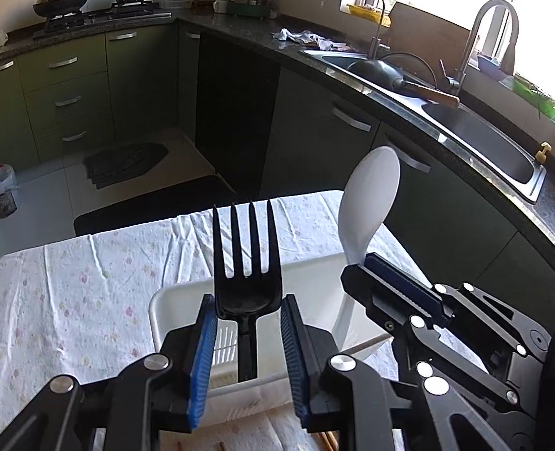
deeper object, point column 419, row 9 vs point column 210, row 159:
point column 210, row 159
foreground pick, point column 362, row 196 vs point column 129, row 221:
point column 362, row 196
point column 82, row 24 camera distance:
1104mm
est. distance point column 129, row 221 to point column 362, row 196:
1337mm
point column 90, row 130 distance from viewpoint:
1439mm
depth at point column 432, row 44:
907mm
